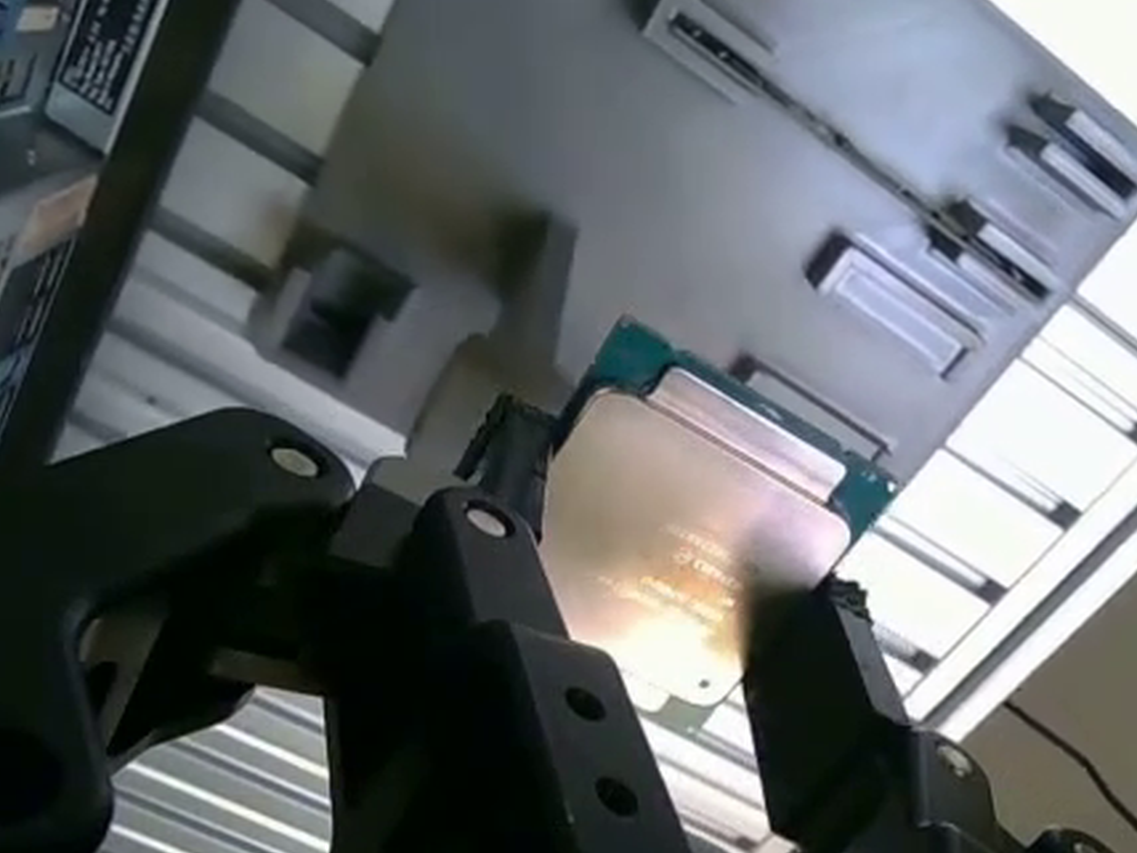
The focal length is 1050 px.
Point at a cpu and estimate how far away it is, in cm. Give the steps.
Pixel: (686, 527)
Edge pixels: (545, 438), (766, 586)
Apparent size = sqrt((766 - 545)^2 + (586 - 438)^2) = 266 px
Physical size ≈ 3.6 cm
Distance from the camera = focal length * physical size / apparent size = 1050 * 3.6 / 266 = 14.2 cm
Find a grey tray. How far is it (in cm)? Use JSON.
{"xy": [585, 96], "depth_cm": 30.4}
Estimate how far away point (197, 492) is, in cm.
9.2
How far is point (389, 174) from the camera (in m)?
0.314
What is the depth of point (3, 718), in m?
0.064
